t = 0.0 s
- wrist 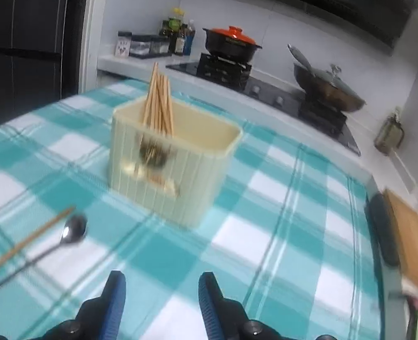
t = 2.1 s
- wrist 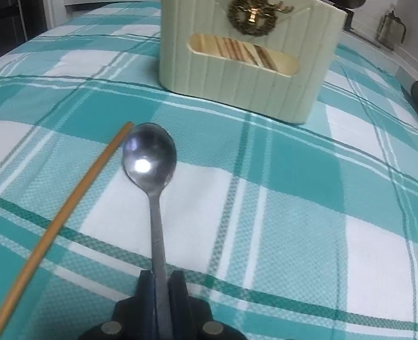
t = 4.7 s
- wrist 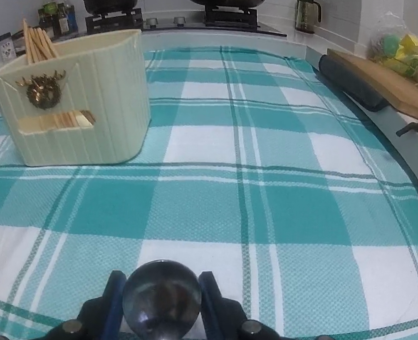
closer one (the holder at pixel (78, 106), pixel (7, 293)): pixel (7, 293)
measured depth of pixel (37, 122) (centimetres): 21.9
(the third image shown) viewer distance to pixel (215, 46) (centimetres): 64.5
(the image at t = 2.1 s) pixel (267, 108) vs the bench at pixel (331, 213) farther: pixel (267, 108)
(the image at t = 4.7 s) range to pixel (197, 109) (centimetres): 36.6
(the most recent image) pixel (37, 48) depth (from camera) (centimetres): 26.2
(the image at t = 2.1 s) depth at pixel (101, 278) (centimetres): 11.2
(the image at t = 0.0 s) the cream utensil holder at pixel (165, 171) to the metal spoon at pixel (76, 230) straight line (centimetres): 13.1
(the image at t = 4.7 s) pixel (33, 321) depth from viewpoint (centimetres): 12.1
